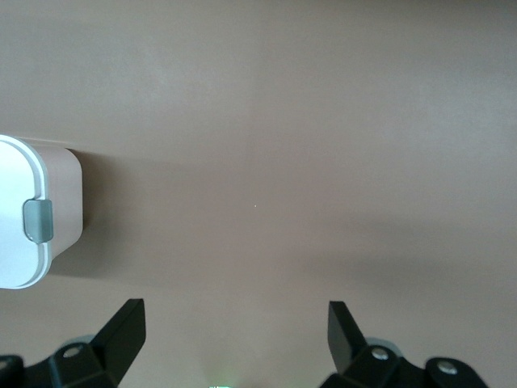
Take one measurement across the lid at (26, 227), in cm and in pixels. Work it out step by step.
Actual size ~ 21.1 cm
Edge pixels: (26, 144), (26, 286)
Size in the image = 286 - 144 = 142 px
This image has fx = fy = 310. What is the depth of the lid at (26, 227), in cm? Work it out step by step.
Depth = focal length * actual size / size in the image = 310 * 21.1 / 142 = 46.1 cm
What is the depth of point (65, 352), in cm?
11.4
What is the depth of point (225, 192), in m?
0.592
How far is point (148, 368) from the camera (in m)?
0.675
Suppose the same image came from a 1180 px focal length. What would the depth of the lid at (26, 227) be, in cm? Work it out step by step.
Depth = focal length * actual size / size in the image = 1180 * 21.1 / 142 = 175.3 cm
